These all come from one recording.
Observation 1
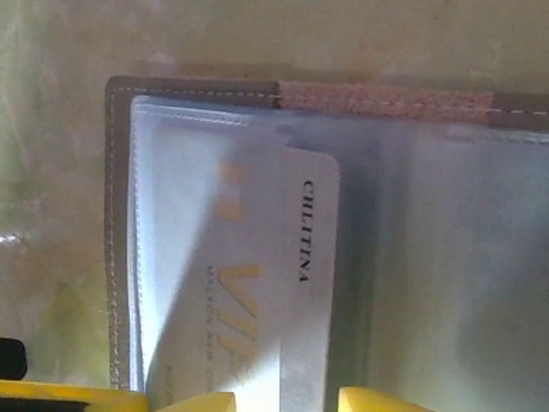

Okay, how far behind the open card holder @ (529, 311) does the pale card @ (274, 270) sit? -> about 2.1cm
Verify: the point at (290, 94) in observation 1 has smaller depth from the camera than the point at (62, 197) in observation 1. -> yes
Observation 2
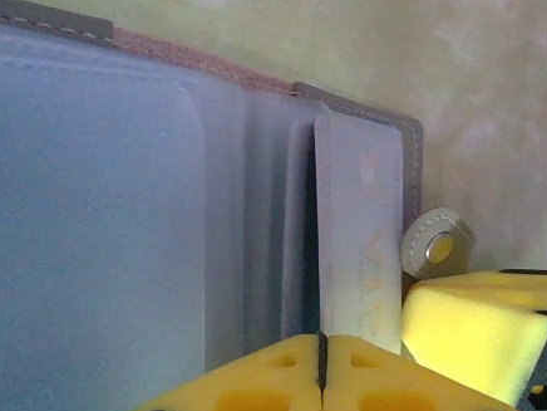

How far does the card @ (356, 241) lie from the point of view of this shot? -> about 12.7cm
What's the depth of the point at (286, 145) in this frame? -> about 12.4cm
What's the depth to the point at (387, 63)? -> about 14.4cm
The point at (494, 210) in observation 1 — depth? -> about 8.7cm
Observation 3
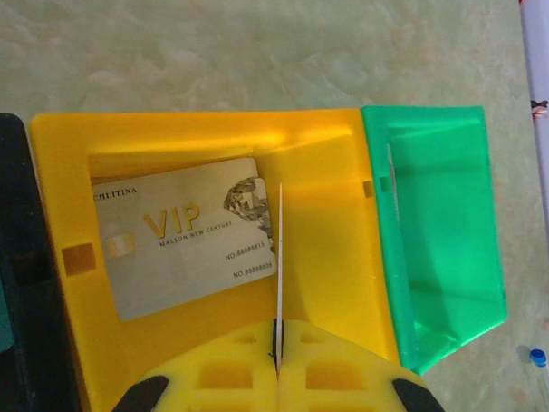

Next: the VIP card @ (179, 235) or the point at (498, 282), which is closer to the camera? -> the VIP card @ (179, 235)
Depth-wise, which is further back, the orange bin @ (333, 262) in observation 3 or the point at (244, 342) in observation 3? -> the orange bin @ (333, 262) in observation 3
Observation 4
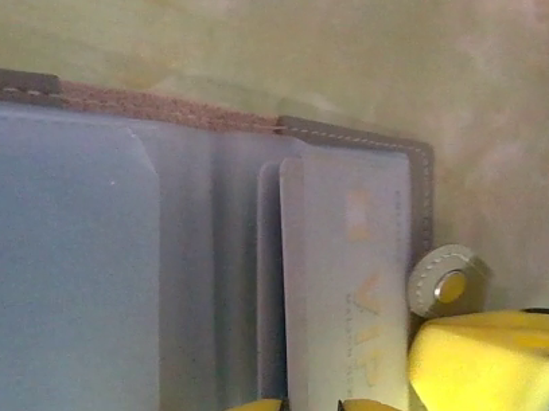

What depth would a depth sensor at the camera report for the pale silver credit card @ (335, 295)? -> about 12.2cm
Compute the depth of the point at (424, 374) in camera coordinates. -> about 13.1cm
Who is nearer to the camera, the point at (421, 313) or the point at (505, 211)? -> the point at (421, 313)
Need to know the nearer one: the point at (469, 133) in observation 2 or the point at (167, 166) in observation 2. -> the point at (167, 166) in observation 2
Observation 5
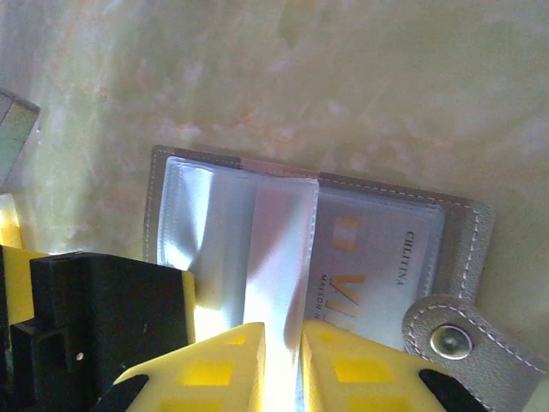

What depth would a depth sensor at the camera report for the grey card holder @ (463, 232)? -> about 10.3cm
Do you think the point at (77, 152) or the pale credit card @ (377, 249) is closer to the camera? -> the pale credit card @ (377, 249)
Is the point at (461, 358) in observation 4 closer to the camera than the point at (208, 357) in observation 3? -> no
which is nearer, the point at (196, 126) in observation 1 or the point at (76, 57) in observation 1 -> the point at (196, 126) in observation 1
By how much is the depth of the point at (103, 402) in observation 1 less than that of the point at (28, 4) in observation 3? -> 2.7cm
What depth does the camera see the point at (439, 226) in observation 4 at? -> about 15.3cm
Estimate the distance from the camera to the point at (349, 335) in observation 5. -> about 7.9cm
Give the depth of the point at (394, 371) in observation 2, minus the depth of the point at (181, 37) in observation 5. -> -10.8cm
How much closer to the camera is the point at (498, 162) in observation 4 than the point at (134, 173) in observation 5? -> 4.4cm
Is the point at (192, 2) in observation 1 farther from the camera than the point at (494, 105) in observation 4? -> no
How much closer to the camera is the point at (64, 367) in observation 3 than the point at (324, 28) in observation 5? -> 4.8cm
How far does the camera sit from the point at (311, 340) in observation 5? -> about 7.7cm
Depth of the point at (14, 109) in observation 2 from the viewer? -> about 9.4cm
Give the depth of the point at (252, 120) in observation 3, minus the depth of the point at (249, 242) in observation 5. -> -2.6cm
